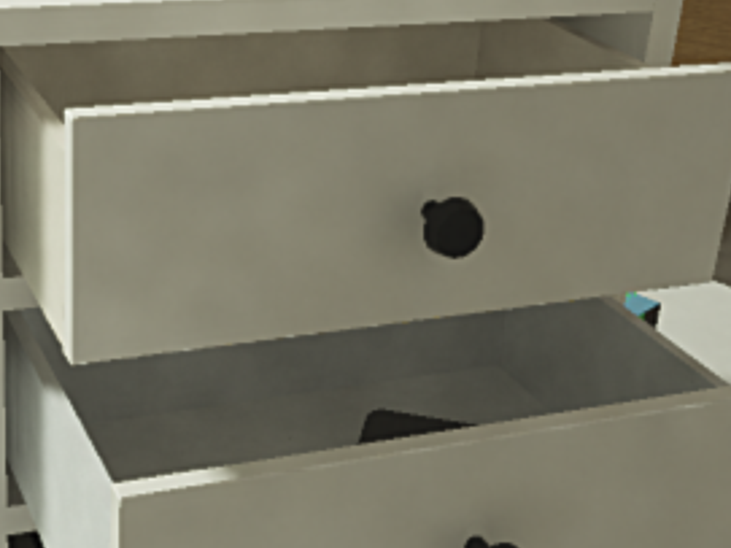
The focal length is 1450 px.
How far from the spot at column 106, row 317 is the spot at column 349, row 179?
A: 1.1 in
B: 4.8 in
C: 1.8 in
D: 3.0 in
B
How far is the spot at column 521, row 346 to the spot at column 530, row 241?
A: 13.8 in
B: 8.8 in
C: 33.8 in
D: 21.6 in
B
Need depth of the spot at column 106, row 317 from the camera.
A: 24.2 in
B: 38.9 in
A
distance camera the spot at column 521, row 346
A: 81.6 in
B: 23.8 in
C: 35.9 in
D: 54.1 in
C
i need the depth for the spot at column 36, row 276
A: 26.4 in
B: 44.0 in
A
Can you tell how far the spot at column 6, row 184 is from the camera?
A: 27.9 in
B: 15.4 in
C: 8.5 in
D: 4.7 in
A
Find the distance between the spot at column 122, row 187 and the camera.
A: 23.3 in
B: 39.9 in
A
